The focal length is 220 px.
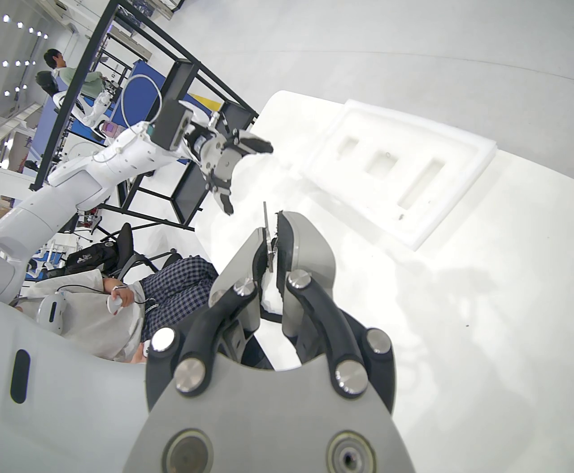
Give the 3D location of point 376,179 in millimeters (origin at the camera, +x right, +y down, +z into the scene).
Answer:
(187, -94, 411)

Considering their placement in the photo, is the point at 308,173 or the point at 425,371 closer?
the point at 425,371

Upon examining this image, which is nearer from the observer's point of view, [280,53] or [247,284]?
[247,284]

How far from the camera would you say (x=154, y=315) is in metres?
0.919

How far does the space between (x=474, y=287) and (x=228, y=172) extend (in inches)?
17.03

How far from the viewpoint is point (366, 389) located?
0.179 ft

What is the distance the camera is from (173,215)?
216.8 cm

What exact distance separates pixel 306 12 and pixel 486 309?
235.8 cm

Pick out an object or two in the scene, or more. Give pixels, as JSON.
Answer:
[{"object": "key", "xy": [266, 216]}]

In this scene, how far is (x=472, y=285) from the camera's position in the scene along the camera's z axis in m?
0.306

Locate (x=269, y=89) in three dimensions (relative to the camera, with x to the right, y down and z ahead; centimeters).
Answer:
(-8.5, -112.7, 170.2)

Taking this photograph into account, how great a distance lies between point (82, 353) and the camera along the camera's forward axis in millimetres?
356

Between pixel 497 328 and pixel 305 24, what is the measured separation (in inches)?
88.53

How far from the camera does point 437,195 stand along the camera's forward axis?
0.337 metres

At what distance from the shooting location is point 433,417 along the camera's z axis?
0.291 meters

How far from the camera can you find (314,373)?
0.192 feet

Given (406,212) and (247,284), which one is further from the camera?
(406,212)

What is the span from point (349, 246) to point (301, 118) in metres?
0.394
